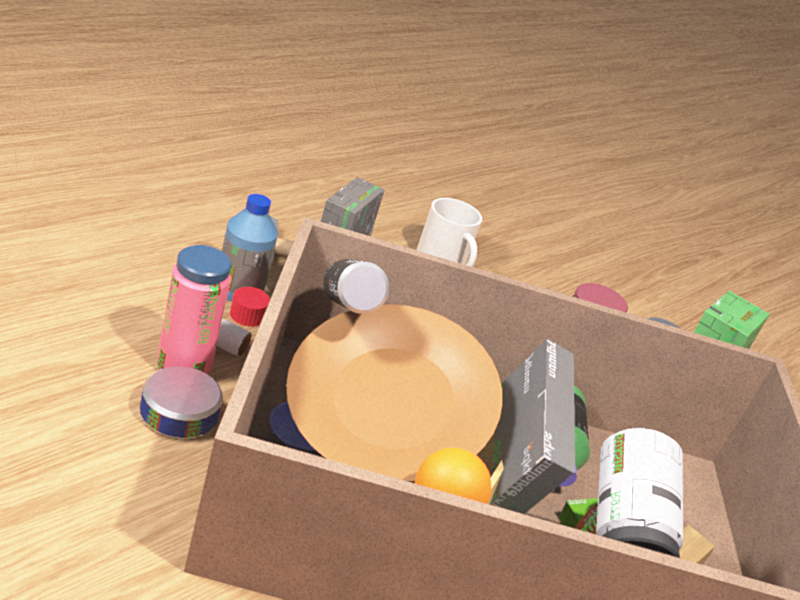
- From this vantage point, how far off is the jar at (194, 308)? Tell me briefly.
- About 104 cm.
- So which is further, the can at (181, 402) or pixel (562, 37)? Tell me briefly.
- Pixel (562, 37) is the more distant one.
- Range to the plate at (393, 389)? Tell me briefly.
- Close to 102 cm.
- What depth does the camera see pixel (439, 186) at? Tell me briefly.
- 170 cm.
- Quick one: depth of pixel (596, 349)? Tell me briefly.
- Maybe 118 cm.
